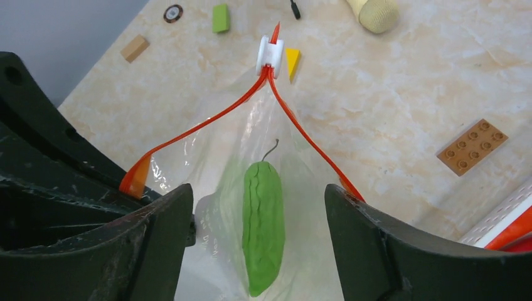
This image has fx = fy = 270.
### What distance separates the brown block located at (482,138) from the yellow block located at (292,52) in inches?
10.1

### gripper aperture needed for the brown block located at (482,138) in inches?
1.2

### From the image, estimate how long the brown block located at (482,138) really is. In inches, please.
2.6

